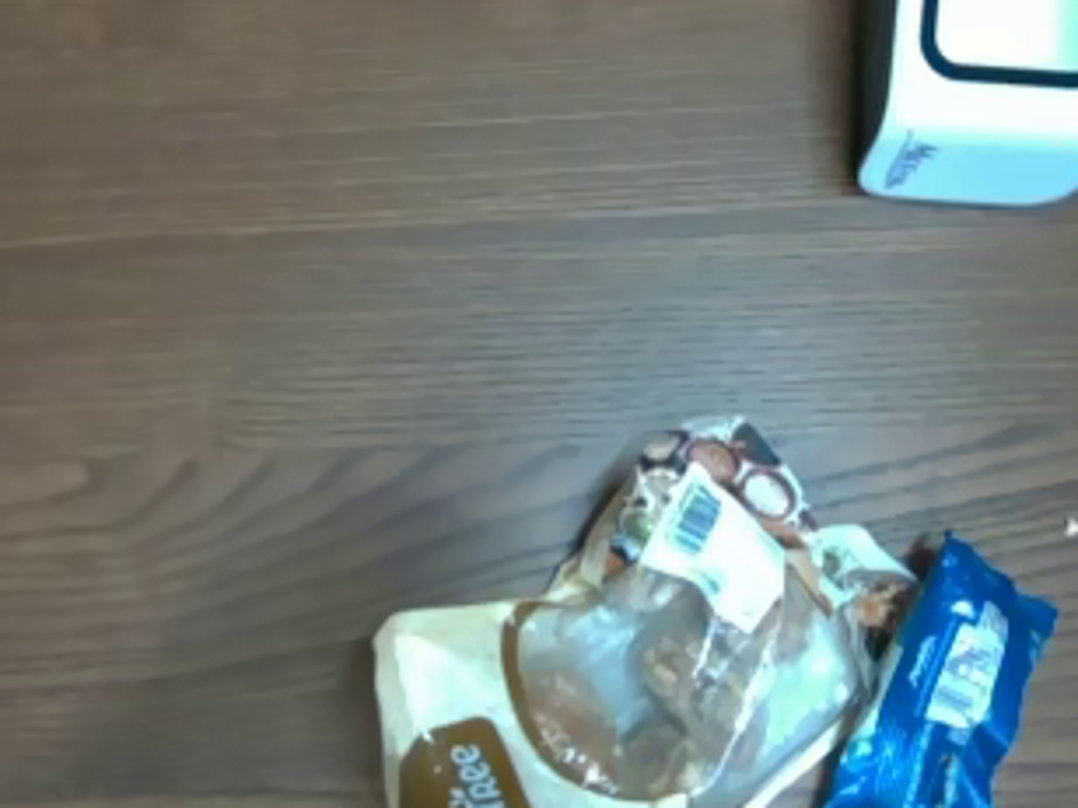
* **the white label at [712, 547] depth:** 0.40 m
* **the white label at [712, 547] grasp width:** 0.03 m
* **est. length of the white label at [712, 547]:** 0.05 m
